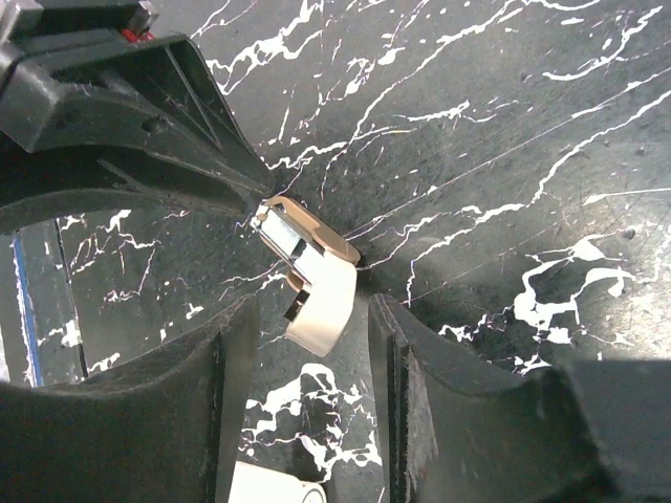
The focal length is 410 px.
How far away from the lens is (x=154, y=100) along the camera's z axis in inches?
6.69

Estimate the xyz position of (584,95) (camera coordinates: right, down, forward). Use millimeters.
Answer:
(95, -61, 156)

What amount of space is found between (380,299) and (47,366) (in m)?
0.353

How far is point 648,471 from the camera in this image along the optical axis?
0.030m

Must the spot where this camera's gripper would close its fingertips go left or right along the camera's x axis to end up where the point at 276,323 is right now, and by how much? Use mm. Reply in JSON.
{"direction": "left", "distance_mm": 25}

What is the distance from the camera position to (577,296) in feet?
0.510

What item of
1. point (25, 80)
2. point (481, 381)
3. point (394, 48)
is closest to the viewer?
point (481, 381)

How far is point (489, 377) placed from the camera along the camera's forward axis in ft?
0.232

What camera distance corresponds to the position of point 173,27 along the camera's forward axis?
280mm

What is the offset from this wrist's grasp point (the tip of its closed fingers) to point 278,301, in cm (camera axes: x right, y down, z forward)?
(-2.4, 0.8, 7.7)

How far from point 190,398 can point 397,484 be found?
58mm

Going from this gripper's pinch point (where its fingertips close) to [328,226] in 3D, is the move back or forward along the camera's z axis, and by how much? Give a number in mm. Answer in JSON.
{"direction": "forward", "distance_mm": 55}

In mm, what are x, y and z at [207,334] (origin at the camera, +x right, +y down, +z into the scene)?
(-31, 19, 100)

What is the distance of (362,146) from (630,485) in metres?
0.187

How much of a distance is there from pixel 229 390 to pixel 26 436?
0.070 m

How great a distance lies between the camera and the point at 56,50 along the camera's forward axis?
0.115 metres

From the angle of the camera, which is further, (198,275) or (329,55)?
(198,275)

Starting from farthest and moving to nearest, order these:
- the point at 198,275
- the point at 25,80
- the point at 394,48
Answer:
the point at 198,275, the point at 394,48, the point at 25,80

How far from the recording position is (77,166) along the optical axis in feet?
0.499

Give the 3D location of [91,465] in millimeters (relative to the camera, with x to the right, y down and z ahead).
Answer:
(-30, 26, 50)

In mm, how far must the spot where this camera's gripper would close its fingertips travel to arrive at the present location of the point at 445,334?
66

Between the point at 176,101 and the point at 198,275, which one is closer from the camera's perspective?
the point at 176,101

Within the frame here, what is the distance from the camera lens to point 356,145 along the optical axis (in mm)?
205

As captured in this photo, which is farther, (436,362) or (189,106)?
(189,106)

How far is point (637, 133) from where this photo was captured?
0.484ft

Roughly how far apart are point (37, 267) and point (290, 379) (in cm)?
29.3

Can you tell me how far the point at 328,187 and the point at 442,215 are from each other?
62mm
